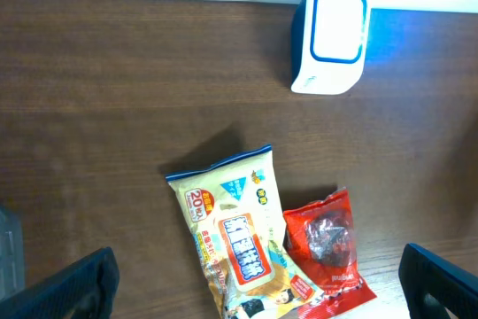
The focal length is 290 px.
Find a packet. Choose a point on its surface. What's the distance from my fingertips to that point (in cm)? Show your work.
Where the fingertips would meet: at (258, 262), depth ≈ 9.5 cm
Packet: at (261, 286), depth ≈ 34.0 cm
Forward = object depth - fingertip depth = 34.0 - 9.5 = 24.5 cm
Right of the fingertips ≈ 0.1 cm
Down from the fingertips ≈ 11.6 cm
Straight-line distance = √(forward² + right² + down²) = √(24.5² + 0.1² + 11.6²) = 27.1 cm
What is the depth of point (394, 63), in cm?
47.8
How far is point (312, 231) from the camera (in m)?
0.378
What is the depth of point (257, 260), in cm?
35.4
